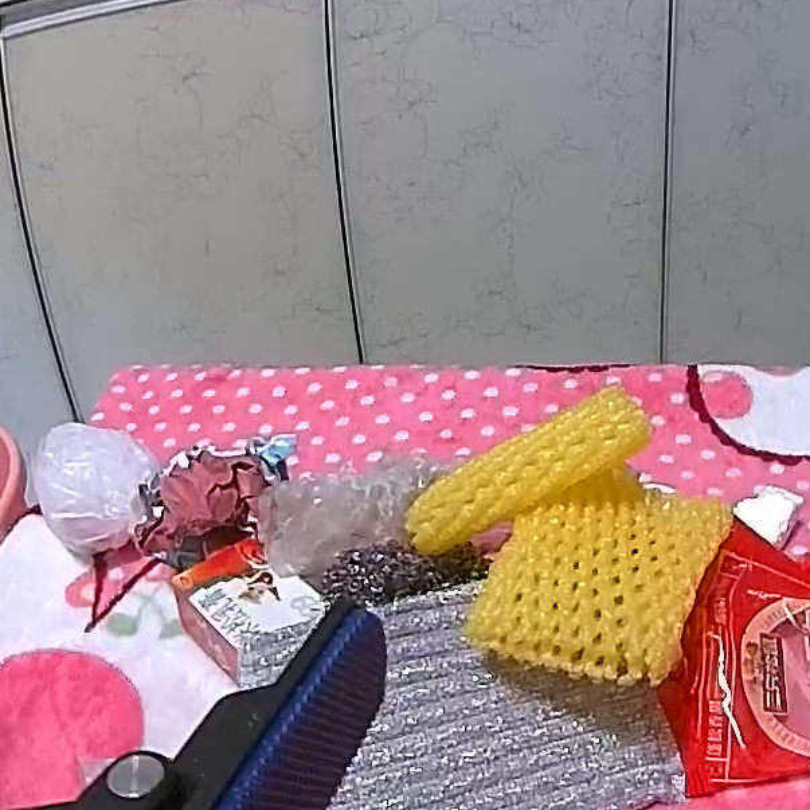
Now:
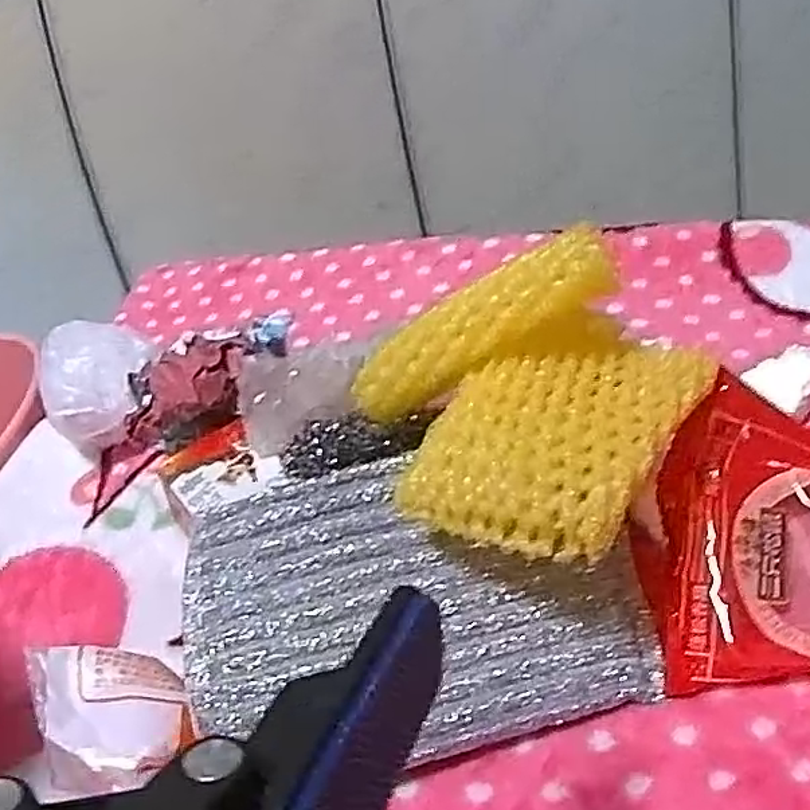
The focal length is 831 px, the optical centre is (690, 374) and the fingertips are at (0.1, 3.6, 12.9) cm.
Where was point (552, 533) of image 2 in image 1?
[617, 661]
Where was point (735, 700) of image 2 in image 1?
[748, 798]
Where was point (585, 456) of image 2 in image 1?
[639, 593]
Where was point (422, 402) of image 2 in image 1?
[469, 539]
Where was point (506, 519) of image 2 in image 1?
[574, 649]
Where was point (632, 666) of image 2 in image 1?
[658, 772]
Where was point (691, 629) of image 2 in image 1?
[708, 738]
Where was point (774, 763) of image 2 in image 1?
out of view
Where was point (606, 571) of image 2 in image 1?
[635, 690]
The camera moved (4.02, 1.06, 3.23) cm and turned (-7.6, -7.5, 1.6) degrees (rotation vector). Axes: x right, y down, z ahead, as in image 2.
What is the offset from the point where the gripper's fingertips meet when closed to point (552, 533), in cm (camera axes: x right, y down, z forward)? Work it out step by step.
In image 1: (617, 661)
Lens distortion: small
With the camera's turn undone = (617, 661) rotated by (7.6, 7.5, -1.6) degrees = (733, 542)
Disparity in x = 733 − 552 = 181 px
Pixels from centre = 733 − 690 = 43 px
Depth = (focal length × move right − pixels from centre × move ahead) / disparity = (831 × 4.02 − 43 × 3.23) / 181 = (3340.62 − 138.89) / 181 = 3201.73 / 181 = 17.7 cm
Right of the camera = (x − centre x) × depth / focal length = (552 − 690) × 17.7 / 831 = -2.9 cm
Down from the camera = (y − centre y) × depth / focal length = (533 − 374) × 17.7 / 831 = 3.4 cm
From the fingertips = (right, down, depth) − fingertips = (-2.9, 3.4, 17.7) − (0.1, 3.6, 12.9) = (-3.0, -0.2, 4.8) cm
Would closing now pinch that exact spot? no
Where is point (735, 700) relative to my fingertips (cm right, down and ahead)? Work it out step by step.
In image 1: (748, 798)
Lens distortion: noticeable, but triangulation still works here
With the camera's turn undone = (748, 798) rotated by (7.6, 7.5, -1.6) degrees = (863, 670)
Disparity in x = 863 − 735 = 128 px
Pixels from centre = 863 − 690 = 173 px
Depth = (focal length × move right − pixels from centre × move ahead) / disparity = (831 × 4.02 − 173 × 3.23) / 128 = (3340.62 − 558.79) / 128 = 2781.83 / 128 = 21.7 cm
Right of the camera ≈ 1.2 cm
Down from the camera ≈ 9.0 cm
From the fingertips = (right, down, depth) − fingertips = (1.2, 9.0, 21.7) − (0.1, 3.6, 12.9) = (1.1, 5.4, 8.8) cm
Would closing now pinch that exact spot? no
